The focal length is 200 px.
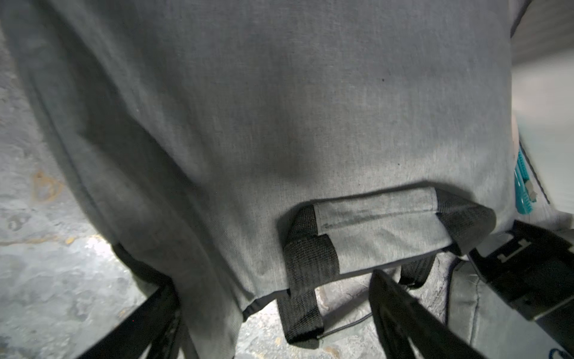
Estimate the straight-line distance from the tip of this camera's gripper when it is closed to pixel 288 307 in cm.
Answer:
8.9

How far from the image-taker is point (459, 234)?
157mm

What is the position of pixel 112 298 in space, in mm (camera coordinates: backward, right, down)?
(-129, -110, 75)

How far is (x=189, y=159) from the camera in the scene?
0.366ft

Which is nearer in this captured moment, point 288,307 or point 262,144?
point 262,144

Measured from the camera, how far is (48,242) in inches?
4.54

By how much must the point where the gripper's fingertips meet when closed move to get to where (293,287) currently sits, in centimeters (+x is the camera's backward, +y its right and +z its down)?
(-3.8, 0.6, 2.1)

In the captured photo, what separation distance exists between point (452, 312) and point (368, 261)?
227 millimetres

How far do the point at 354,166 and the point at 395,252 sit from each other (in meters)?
0.07

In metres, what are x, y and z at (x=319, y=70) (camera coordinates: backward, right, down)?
(-0.119, 0.021, -0.057)

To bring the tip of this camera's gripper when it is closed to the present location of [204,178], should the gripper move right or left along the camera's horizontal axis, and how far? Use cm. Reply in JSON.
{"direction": "left", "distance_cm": 4.6}

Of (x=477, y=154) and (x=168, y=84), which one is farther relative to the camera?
(x=477, y=154)

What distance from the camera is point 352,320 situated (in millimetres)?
205

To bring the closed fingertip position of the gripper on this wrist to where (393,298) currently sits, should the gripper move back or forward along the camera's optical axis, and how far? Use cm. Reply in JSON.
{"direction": "back", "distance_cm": 1.9}

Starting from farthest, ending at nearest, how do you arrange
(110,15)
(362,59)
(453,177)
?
(453,177)
(362,59)
(110,15)

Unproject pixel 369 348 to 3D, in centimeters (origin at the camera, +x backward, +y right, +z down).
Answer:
(-21.8, 9.2, 17.8)

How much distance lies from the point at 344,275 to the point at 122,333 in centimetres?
12.4

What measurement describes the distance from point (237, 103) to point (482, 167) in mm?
212

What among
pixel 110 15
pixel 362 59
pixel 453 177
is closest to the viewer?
pixel 110 15

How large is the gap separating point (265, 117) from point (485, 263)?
26.7 centimetres

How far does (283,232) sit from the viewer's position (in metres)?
0.14

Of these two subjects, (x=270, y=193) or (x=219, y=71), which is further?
(x=270, y=193)

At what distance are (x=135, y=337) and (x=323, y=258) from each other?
0.10 metres

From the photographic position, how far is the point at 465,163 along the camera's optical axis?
0.17m

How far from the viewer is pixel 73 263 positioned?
0.12 metres

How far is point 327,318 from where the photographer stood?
194 mm

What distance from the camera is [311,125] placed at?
0.407 feet
